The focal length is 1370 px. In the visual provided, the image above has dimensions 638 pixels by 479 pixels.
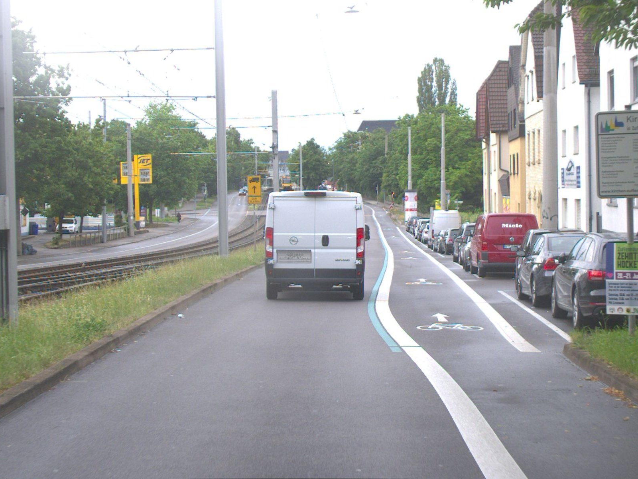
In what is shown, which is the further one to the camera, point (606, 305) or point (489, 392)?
point (606, 305)

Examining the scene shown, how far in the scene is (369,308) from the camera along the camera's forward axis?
25519 millimetres

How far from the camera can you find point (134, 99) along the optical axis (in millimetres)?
45727

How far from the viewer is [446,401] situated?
39.3ft

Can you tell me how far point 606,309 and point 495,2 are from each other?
6733mm

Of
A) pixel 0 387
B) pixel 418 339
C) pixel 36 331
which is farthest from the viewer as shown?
pixel 418 339

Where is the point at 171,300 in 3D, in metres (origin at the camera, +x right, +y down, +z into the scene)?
(-2.62, 1.07, 24.23)

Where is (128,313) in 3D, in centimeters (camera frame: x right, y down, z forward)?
(-279, 108, 1993)

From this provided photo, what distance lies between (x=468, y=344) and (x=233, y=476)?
10.1m

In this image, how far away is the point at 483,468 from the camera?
8.74 meters

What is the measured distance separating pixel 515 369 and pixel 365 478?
277 inches

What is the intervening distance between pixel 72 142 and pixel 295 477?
72636 millimetres

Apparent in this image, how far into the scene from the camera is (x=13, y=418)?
33.9 ft

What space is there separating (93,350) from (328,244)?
12155 mm

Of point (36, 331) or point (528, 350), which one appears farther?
point (528, 350)

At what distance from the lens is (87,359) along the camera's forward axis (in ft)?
45.9

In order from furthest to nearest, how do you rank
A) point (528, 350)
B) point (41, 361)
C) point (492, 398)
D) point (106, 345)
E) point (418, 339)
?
point (418, 339), point (528, 350), point (106, 345), point (41, 361), point (492, 398)

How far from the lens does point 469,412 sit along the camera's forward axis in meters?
11.3

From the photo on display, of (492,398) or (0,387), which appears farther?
(492,398)

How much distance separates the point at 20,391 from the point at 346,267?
15728mm

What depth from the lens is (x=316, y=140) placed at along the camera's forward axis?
6039 centimetres

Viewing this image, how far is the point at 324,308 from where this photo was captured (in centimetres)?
2542

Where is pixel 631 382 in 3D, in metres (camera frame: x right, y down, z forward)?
(2.87, 1.30, 12.62)
